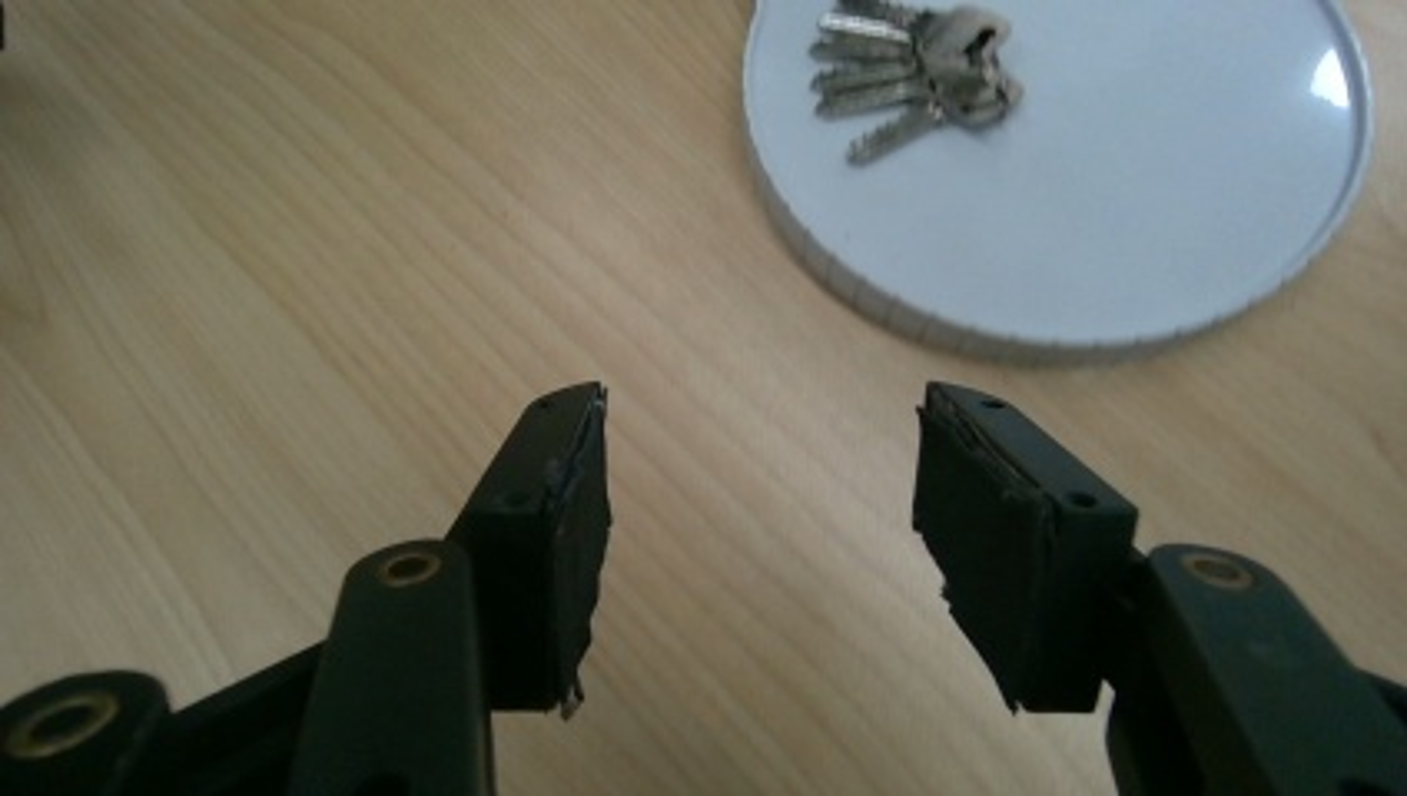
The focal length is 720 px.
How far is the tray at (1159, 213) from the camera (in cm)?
18.7
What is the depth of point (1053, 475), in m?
0.076
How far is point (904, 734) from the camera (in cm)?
16.7
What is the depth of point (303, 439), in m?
0.202
